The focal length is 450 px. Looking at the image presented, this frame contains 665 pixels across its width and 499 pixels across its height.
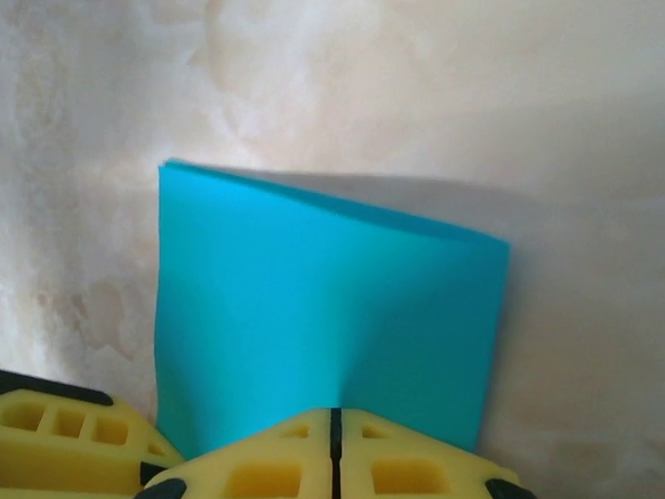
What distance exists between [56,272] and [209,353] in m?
0.100

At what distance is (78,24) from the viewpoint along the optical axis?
148 mm

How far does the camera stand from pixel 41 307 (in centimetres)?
19.5

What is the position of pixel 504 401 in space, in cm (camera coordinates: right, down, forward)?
(2.8, 2.5, 7.3)

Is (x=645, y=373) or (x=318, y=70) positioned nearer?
(x=645, y=373)

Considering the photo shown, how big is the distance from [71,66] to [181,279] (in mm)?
89

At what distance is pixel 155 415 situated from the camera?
14.4 cm

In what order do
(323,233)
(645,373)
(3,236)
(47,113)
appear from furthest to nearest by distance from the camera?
(3,236) → (47,113) → (323,233) → (645,373)

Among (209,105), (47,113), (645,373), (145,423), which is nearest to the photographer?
(645,373)

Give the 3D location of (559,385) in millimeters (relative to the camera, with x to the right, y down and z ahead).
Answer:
(35, 21, 68)

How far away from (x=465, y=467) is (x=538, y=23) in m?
0.066

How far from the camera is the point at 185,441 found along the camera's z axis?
0.133 meters

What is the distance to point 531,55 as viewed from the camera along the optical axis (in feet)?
0.216

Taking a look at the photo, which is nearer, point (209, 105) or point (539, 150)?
point (539, 150)

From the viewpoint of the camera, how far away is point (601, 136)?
61 mm

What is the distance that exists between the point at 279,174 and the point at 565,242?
59 mm

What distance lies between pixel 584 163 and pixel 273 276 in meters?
0.063

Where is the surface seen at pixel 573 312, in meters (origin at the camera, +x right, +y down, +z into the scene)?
(0.036, 0.009, 0.066)

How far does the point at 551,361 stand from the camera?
2.67 inches

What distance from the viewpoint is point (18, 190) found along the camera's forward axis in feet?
0.644

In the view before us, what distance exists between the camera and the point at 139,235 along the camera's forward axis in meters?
0.138

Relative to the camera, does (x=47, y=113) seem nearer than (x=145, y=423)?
No
